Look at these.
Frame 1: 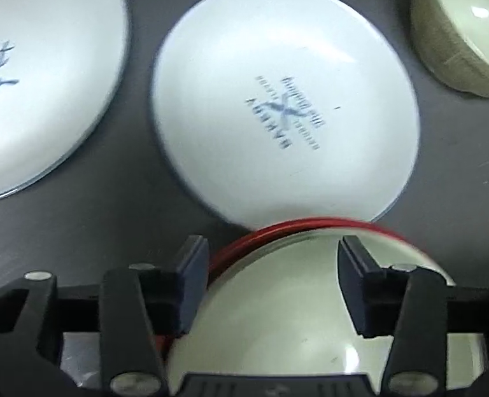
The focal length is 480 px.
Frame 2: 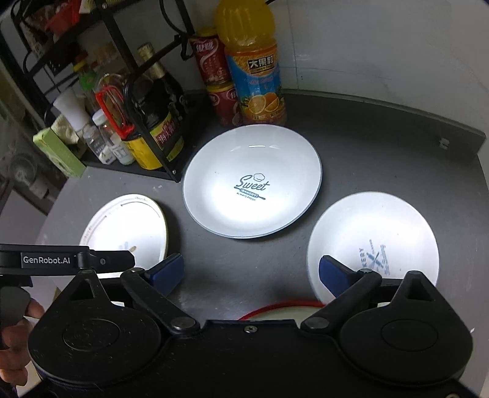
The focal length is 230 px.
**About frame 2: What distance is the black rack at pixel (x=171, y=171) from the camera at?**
13.9 inches

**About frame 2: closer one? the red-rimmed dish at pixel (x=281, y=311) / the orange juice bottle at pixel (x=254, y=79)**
The red-rimmed dish

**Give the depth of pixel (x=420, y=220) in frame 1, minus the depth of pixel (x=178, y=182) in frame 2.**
-2.6 inches

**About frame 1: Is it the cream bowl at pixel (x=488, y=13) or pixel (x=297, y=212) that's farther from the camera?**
The cream bowl at pixel (x=488, y=13)

